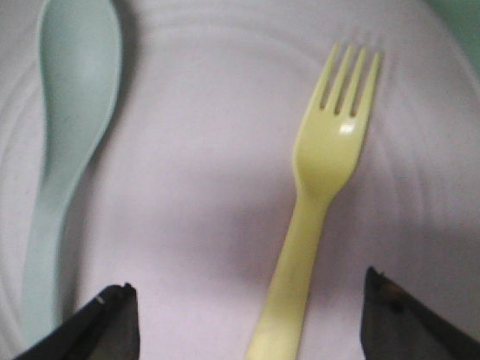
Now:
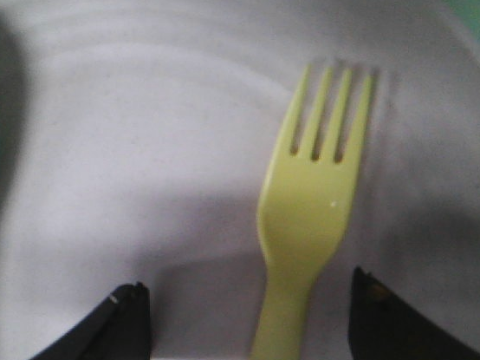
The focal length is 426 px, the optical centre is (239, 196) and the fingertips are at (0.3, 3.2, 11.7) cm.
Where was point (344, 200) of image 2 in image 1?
[356, 143]
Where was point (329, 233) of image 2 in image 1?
[344, 166]
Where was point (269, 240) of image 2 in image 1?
[299, 168]
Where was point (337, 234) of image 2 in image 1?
[349, 167]
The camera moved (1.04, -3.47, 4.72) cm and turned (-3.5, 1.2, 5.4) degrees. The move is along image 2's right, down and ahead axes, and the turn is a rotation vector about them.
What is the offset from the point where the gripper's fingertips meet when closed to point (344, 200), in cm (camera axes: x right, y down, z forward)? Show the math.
In image 1: (356, 143)
Lens distortion: small
With the camera's turn undone = (356, 143) rotated by (3.5, -1.2, -5.4) degrees = (341, 106)
Shift in y = 106 - 200 = -94 px
Pixels from centre = 106 - 196 = -90 px
Depth = (focal length × move down - pixels from centre × move ahead) / shift = (426 × (-3.47) - (-90) × 4.72) / (-94) = (-1478.22 - (-424.8)) / (-94) = -1053.42 / (-94) = 11.2 cm
Right of the camera = (x - centre x) × depth / focal length = (344 - 239) × 11.2 / 426 = 2.8 cm
Down from the camera = (y - centre y) × depth / focal length = (200 - 196) × 11.2 / 426 = 0.1 cm
Offset = (right, down, depth) - fingertips = (2.8, 0.1, 11.2) - (0.3, 3.2, 11.7) = (2.5, -3.1, -0.5) cm
Between the fingers? no
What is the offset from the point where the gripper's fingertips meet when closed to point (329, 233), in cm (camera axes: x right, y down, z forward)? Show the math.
In image 1: (344, 166)
Lens distortion: small
With the camera's turn undone = (344, 166) rotated by (3.5, -1.2, -5.4) degrees = (331, 131)
Shift in y = 131 - 233 = -102 px
Pixels from centre = 131 - 196 = -65 px
Depth = (focal length × move down - pixels from centre × move ahead) / shift = (426 × (-3.47) - (-65) × 4.72) / (-102) = (-1478.22 - (-306.8)) / (-102) = -1171.42 / (-102) = 11.5 cm
Right of the camera = (x - centre x) × depth / focal length = (329 - 239) × 11.5 / 426 = 2.4 cm
Down from the camera = (y - centre y) × depth / focal length = (233 - 196) × 11.5 / 426 = 1.0 cm
Offset = (right, down, depth) - fingertips = (2.4, 1.0, 11.5) - (0.3, 3.2, 11.7) = (2.1, -2.2, -0.2) cm
Between the fingers? no
